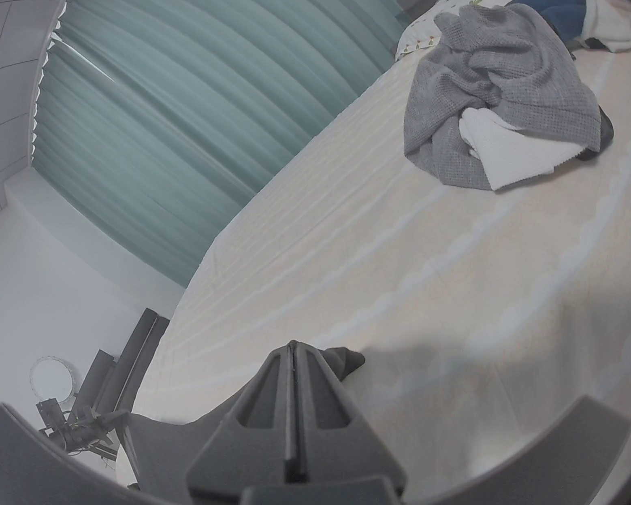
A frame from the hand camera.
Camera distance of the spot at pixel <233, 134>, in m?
approximately 1.189 meters

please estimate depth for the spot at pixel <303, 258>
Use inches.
approximately 13.9 inches

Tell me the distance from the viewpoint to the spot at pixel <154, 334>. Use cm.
approximately 173.9 centimeters

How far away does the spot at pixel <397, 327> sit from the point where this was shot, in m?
approximately 0.175 meters

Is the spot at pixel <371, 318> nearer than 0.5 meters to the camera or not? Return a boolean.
true

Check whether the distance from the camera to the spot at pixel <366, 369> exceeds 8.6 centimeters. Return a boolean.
true

